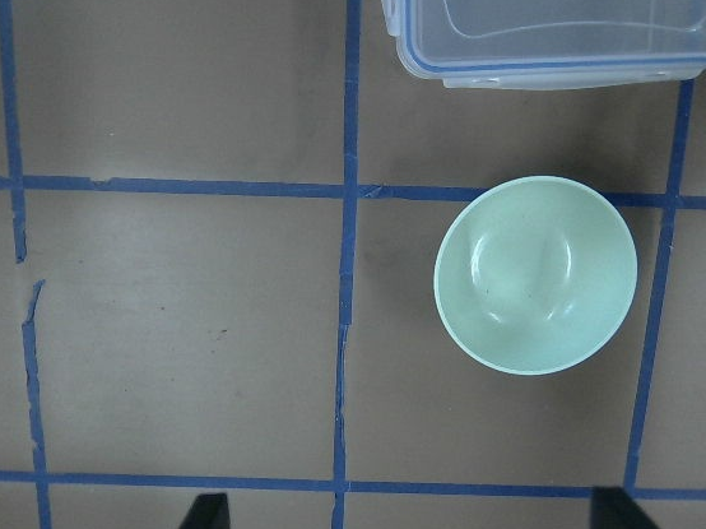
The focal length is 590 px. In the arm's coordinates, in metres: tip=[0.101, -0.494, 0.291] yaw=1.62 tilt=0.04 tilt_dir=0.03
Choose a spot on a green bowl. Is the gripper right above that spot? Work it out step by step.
Green bowl: at (535, 274)
Going straight down, the gripper lands at: (378, 304)
Gap right in the picture ≈ 0.118 m
Gap up in the picture ≈ 0.021 m
Picture right, in the arm's axes = (cos(yaw), sin(yaw)) = (cos(1.62), sin(1.62)) = (-0.049, 0.999)
Picture up, in the arm's axes = (-sin(yaw), cos(yaw)) = (-0.999, -0.049)
Move = gap right · picture right + gap up · picture up = 0.118 · (-0.049, 0.999) + 0.021 · (-0.999, -0.049) = (-0.027, 0.117) m
Target = tip + move = (0.101, -0.494) + (-0.027, 0.117) = (0.074, -0.377) m
Distance to move = √((-0.027)² + 0.117²) = 0.120 m
Lined up (within 0.02 m)? 0.120 ≥ 0.02, so no
